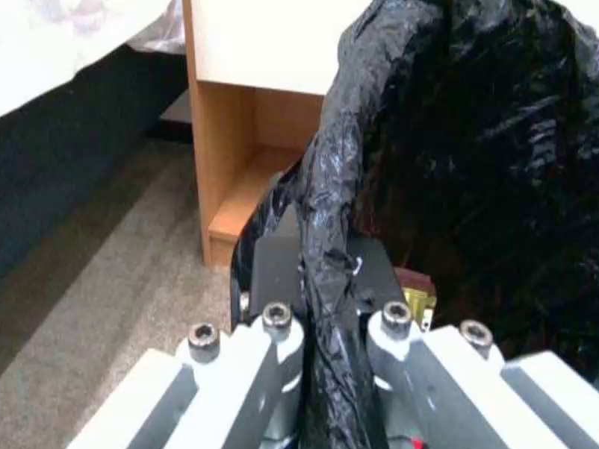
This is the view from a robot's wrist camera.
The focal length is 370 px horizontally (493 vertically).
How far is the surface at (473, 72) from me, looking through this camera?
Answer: 16.8 cm
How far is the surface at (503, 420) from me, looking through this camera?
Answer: 6.5 cm
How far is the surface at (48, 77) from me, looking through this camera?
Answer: 31.3 cm
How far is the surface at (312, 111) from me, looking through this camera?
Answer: 84.7 cm
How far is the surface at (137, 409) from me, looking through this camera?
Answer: 7.0 cm
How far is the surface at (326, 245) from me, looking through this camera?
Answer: 10.6 cm
